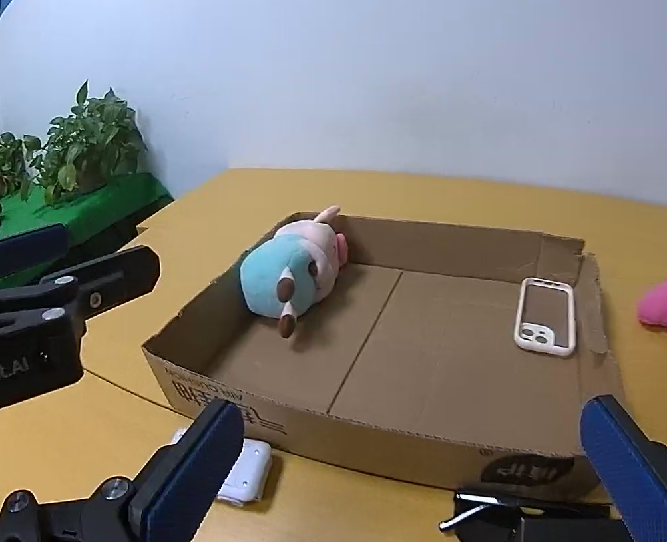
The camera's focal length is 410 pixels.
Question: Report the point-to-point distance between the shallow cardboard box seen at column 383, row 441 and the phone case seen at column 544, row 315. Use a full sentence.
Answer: Between the shallow cardboard box seen at column 383, row 441 and the phone case seen at column 544, row 315, the distance is 11.8 inches.

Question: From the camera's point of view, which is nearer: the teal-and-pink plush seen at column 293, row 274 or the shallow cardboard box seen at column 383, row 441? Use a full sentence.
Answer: In the depth comparison of the teal-and-pink plush seen at column 293, row 274 and the shallow cardboard box seen at column 383, row 441, the closer one is the shallow cardboard box.

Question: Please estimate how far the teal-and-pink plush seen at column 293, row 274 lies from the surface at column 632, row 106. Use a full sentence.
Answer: From the teal-and-pink plush seen at column 293, row 274 to the surface at column 632, row 106 it is 31.8 inches.

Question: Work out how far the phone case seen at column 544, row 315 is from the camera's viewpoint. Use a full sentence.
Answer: Measured from the camera, the phone case seen at column 544, row 315 is 18.3 inches away.

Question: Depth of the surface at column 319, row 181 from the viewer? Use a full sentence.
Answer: From the viewpoint of this photo, the surface at column 319, row 181 is 39.0 inches away.

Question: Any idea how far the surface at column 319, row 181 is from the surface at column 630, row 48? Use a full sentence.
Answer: Going straight from the surface at column 319, row 181 to the surface at column 630, row 48 covers 31.3 inches.

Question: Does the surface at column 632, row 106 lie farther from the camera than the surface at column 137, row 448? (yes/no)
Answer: Yes.

